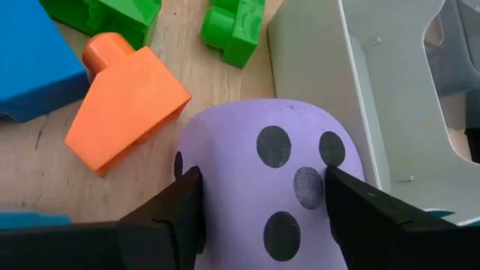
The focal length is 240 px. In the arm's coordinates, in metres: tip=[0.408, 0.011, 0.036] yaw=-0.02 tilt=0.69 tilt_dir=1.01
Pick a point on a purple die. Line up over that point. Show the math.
Purple die: at (271, 172)
Spot straight below the gripper: (264, 177)
Error right in the image: about -0.006 m (measured in the arm's xy plane; from this camera angle, the point appears right of the landing spot)
Error up in the image: about 0.001 m
Image right, in the arm's axes = (cos(yaw), sin(yaw)) = (cos(-0.02), sin(-0.02)) = (1.000, -0.020)
Image up, in the arm's axes = (-sin(yaw), cos(yaw)) = (0.020, 1.000)
Move = error right * image right + error up * image up = -0.006 * (1.000, -0.020) + 0.001 * (0.020, 1.000) = (-0.006, 0.001) m
Goal = tip + move = (0.408, 0.011) + (-0.006, 0.001) = (0.402, 0.012) m
Length of the move = sqrt((-0.006)^2 + 0.001^2) = 0.006 m
Lined up already (within 0.02 m)? 0.006 < 0.02, so yes
